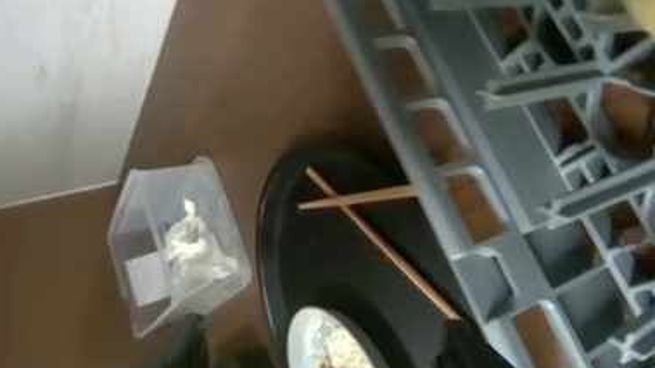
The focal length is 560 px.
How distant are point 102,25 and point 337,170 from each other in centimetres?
43.9

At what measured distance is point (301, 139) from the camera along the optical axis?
0.56 m

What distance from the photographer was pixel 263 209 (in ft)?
1.99

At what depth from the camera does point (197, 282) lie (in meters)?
0.78

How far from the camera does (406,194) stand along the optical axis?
1.386ft

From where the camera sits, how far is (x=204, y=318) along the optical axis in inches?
37.74

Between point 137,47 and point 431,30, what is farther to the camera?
point 137,47

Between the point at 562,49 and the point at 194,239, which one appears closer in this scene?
the point at 562,49

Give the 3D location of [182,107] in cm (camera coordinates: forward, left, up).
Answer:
(82.0, 21.4, 11.3)

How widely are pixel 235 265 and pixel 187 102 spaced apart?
0.24 m

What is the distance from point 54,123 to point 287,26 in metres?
0.59

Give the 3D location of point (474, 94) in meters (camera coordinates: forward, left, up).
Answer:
(0.296, -0.078, 0.048)

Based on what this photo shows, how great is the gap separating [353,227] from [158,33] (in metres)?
0.48

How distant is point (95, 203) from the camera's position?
1259 millimetres

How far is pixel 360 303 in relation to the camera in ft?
1.73

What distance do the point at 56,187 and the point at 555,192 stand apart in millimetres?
1136

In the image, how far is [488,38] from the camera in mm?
315

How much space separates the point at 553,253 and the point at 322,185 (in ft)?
0.89

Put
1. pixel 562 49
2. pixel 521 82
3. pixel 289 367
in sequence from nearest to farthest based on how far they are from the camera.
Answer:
pixel 521 82, pixel 562 49, pixel 289 367

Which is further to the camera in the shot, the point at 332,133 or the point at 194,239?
the point at 194,239

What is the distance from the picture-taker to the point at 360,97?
0.46 m

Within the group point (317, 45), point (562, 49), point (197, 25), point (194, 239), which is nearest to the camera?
point (562, 49)

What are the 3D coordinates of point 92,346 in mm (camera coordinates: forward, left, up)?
(1146, 474, -326)
